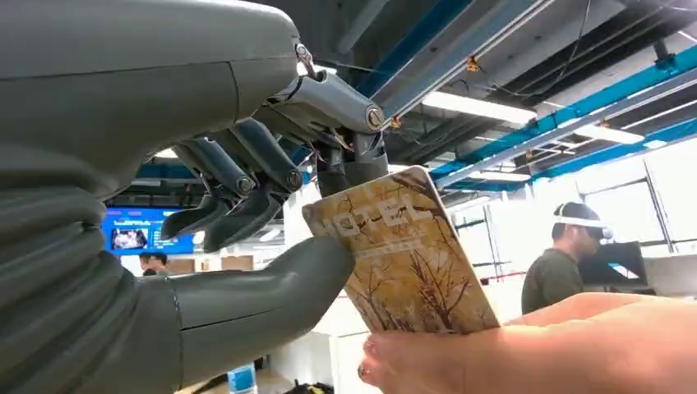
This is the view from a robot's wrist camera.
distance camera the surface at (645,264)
1.75 m
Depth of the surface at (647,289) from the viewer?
1.70 m
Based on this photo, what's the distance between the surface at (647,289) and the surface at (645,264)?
0.13 m
